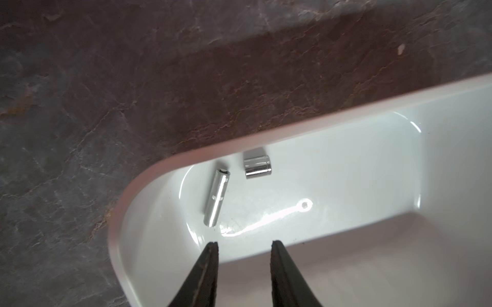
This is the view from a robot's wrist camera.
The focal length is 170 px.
Input: Suppose the box seen at [148, 175] gets flicked horizontally so it crosses the whole picture before leaving. Does it go left or right?
Output: right
Input: Suppose a half-photo thumbnail must include the part of the box seen at [148, 175]. Which half, left or right, should it show?
Output: left
